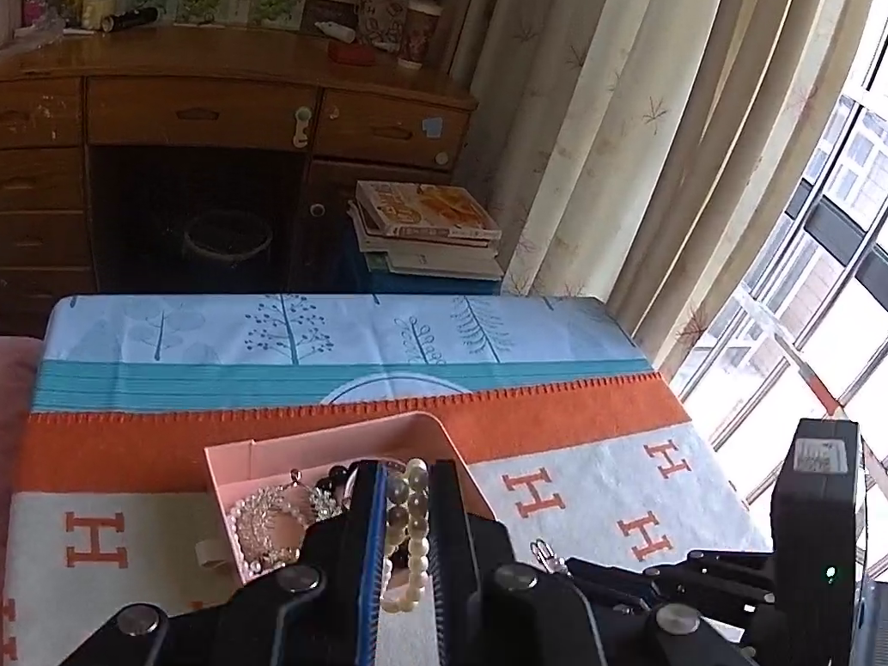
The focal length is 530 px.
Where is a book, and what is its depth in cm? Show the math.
Position in the image: (410, 210)
Edge pixels: (360, 206), (491, 218)
Size in the image = √((491 - 360)² + (218 - 206)²) = 132 px
True size ≈ 26.0 cm
Depth = focal length · true size / size in the image = 530 · 26.0 / 132 = 104.4 cm
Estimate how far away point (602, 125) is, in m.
0.740
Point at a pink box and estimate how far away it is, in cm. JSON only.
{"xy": [243, 467], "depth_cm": 35.8}
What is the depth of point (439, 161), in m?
1.180
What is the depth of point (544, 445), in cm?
47.5
